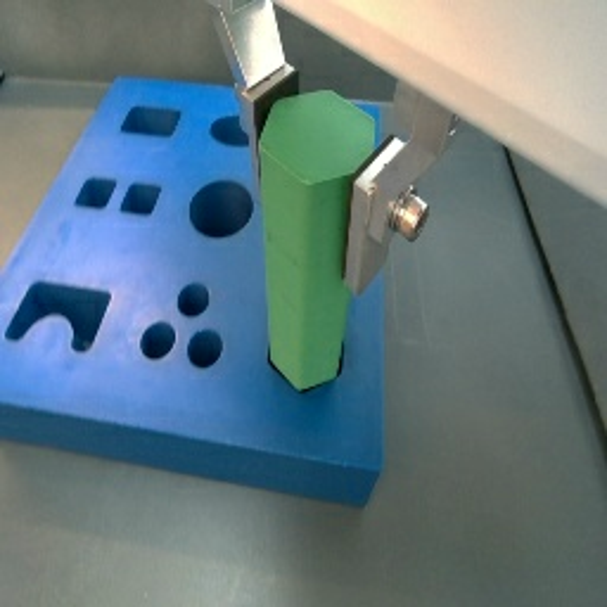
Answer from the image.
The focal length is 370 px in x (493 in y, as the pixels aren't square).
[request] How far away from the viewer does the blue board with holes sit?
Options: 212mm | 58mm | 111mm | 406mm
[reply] 212mm
